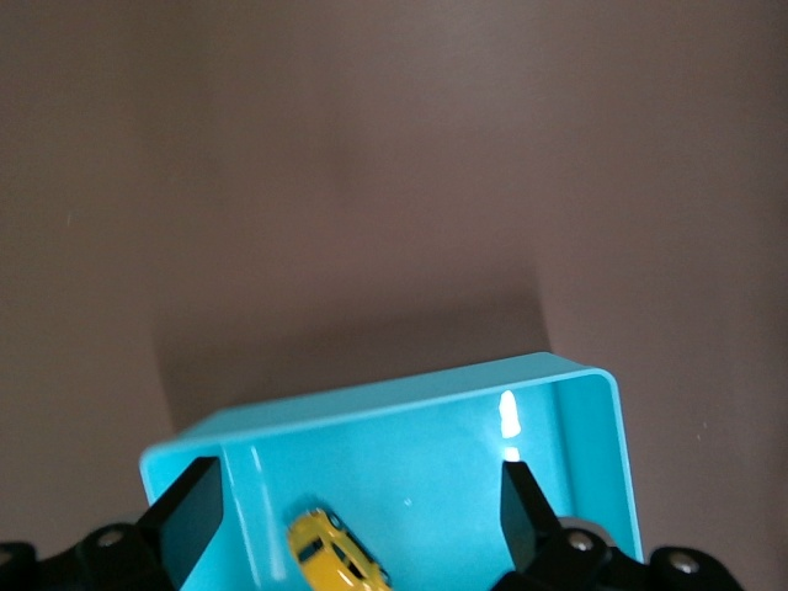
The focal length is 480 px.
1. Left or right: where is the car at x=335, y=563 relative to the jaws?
left
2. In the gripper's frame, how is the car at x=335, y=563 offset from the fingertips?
3.7 centimetres to the left, 18.1 centimetres down, 20.2 centimetres forward
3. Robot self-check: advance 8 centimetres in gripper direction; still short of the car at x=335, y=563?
yes
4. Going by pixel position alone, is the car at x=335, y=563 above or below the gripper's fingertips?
below
